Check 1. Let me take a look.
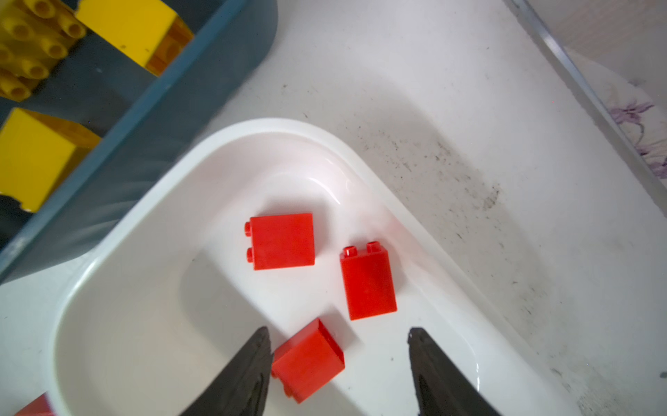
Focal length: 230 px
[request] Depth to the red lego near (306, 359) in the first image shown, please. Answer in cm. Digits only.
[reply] 15.5
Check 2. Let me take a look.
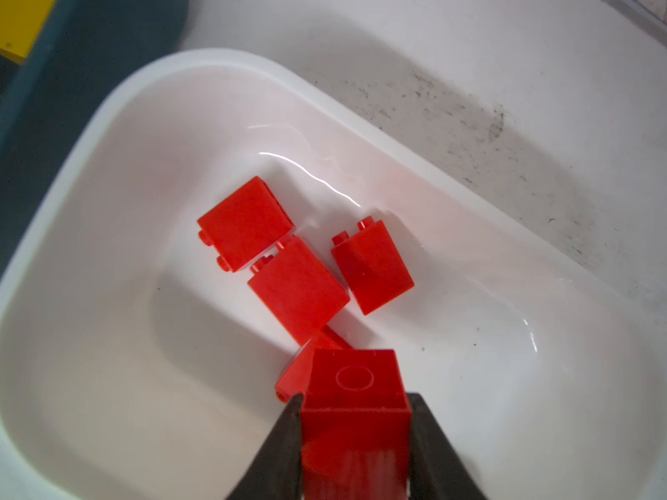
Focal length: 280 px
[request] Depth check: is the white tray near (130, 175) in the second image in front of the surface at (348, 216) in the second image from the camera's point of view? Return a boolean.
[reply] true
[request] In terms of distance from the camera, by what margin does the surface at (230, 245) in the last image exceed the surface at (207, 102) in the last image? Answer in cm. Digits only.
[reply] 2.5
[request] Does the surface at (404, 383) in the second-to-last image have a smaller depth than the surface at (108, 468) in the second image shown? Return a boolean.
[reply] false
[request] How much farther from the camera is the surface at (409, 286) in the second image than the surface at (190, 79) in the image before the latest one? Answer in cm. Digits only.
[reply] 4.6
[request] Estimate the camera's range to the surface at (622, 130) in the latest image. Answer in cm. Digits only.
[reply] 17.1
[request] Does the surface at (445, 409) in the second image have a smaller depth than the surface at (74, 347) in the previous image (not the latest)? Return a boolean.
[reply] false
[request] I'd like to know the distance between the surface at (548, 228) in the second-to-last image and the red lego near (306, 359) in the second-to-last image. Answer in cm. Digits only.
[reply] 20.6
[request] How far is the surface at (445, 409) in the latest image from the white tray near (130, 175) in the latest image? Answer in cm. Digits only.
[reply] 19.9
